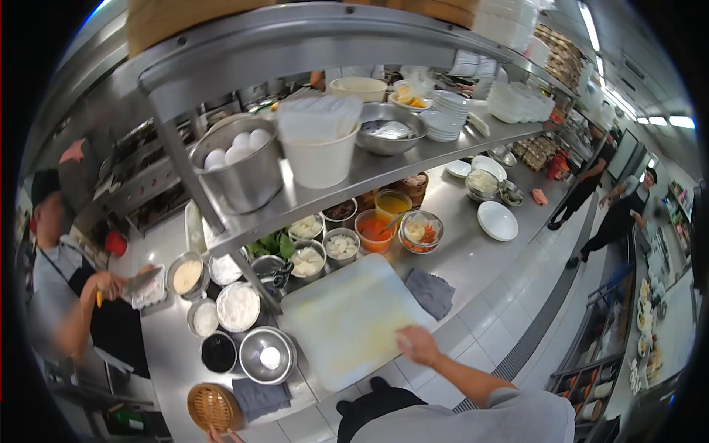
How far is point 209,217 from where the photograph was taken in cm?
28.9

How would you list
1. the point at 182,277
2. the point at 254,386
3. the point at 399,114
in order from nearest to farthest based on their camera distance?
the point at 399,114 < the point at 254,386 < the point at 182,277

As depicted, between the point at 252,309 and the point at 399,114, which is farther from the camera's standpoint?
the point at 252,309

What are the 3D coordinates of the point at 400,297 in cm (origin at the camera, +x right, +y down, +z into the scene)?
(12.8, 19.7, 71.7)

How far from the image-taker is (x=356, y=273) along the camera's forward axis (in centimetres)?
75.1

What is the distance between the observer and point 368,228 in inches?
33.28

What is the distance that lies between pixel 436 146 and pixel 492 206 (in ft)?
1.843

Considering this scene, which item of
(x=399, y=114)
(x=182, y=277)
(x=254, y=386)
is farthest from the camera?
(x=182, y=277)

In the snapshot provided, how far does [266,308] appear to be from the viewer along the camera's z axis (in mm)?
665

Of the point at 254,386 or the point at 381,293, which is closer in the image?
the point at 254,386

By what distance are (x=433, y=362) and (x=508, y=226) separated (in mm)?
703

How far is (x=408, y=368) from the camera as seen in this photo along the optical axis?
1287 millimetres

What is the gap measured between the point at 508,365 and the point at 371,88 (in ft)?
6.260

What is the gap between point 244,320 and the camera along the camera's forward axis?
1.898 ft

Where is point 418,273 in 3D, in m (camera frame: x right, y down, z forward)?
(0.200, 0.129, 0.779)

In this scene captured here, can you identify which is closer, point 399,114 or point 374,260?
point 399,114

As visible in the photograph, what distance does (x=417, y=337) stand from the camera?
53.0cm

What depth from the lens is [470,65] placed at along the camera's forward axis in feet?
0.958

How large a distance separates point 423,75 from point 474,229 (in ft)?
2.300

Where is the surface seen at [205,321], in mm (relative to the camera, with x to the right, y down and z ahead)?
(-490, 265, 550)

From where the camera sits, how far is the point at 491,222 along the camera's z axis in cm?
88.6

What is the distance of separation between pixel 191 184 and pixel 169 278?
22.82 inches

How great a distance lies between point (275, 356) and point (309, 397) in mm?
166
